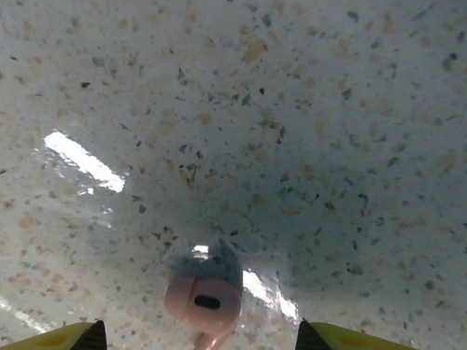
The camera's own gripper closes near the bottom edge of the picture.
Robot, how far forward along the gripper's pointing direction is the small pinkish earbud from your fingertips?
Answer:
0.9 centimetres
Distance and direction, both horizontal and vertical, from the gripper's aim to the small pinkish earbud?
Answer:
right by 0.2 centimetres / up by 0.4 centimetres
